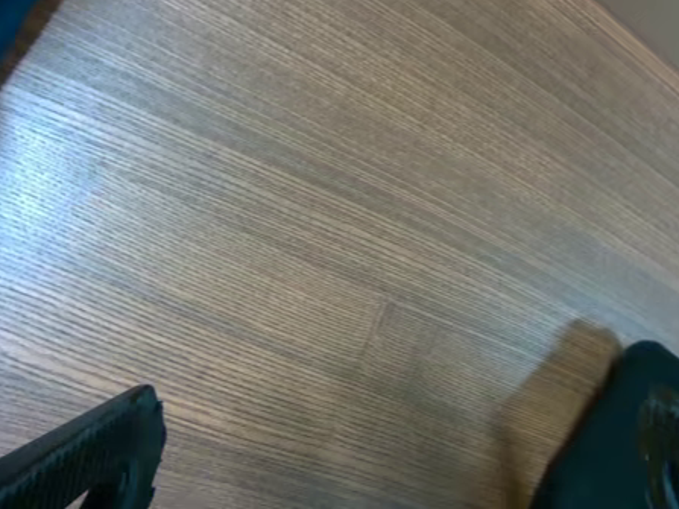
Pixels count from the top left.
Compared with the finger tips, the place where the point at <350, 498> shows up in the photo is lower.
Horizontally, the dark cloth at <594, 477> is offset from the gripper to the right.
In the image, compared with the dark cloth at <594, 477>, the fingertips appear higher.
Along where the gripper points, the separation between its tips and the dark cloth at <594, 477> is 14.5 cm.
